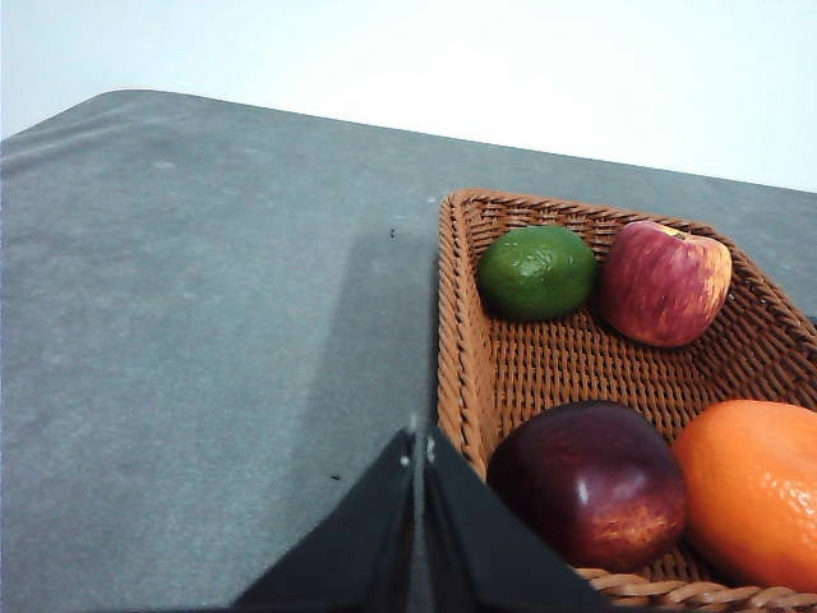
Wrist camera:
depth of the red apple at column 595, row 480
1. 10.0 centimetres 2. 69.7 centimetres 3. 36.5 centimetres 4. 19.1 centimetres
4
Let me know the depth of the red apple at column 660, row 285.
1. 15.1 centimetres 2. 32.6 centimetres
2
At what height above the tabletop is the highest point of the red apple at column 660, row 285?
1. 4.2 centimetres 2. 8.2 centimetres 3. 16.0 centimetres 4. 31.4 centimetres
2
